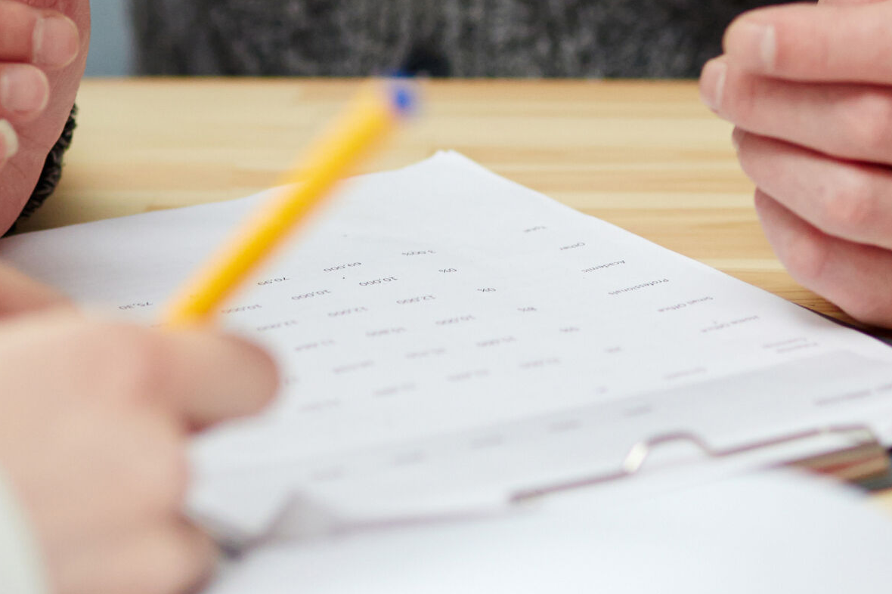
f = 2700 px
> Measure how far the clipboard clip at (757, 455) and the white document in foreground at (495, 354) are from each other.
9.1 cm
